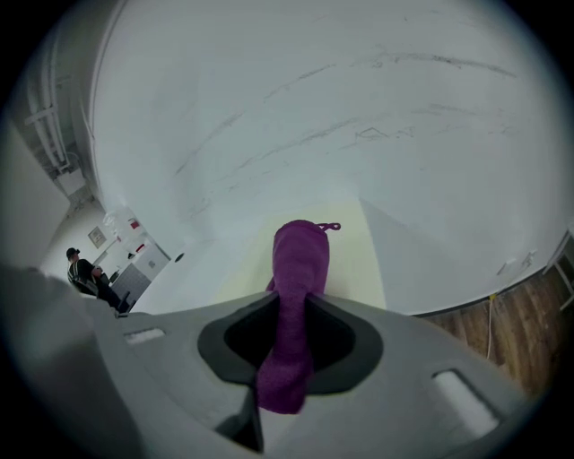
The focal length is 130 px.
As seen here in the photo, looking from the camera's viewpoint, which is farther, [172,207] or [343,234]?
[172,207]

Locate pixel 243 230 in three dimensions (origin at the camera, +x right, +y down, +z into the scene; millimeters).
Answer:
(-155, 14, 465)

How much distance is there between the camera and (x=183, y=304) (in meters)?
0.301

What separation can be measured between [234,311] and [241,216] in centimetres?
38.1

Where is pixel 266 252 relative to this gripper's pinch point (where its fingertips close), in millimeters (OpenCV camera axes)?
(-31, -5, 142)

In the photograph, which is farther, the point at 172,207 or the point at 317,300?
the point at 172,207

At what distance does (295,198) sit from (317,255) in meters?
0.234

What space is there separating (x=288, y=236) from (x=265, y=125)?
0.254m

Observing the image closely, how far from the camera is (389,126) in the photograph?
0.575 ft

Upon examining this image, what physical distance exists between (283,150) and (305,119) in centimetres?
7.6

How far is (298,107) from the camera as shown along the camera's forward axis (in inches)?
8.02

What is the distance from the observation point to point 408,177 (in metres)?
0.213

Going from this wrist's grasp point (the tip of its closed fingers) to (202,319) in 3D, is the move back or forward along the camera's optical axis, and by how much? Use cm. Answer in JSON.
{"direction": "back", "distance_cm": 5.0}

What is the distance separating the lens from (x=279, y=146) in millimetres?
262

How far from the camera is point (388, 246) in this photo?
1.062 feet

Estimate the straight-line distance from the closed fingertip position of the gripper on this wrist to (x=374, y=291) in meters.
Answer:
0.102

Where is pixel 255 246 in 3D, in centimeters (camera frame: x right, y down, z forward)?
(-6.8, 4.3, 28.0)

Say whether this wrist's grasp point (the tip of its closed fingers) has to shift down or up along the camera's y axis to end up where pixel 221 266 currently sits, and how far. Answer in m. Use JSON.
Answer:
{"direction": "down", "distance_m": 0.069}

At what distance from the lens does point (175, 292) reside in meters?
0.359

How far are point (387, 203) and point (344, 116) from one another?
0.667 feet

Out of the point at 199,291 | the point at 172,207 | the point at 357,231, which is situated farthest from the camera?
the point at 172,207

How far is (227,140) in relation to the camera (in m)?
0.280

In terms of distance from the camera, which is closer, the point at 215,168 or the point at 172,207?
the point at 215,168

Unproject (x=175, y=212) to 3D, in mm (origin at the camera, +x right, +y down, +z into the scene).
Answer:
(-547, -73, 549)

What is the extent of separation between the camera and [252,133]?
256 mm

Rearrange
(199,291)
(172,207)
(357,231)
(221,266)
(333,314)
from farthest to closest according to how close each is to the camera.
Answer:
1. (172,207)
2. (221,266)
3. (199,291)
4. (357,231)
5. (333,314)

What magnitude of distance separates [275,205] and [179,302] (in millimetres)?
411
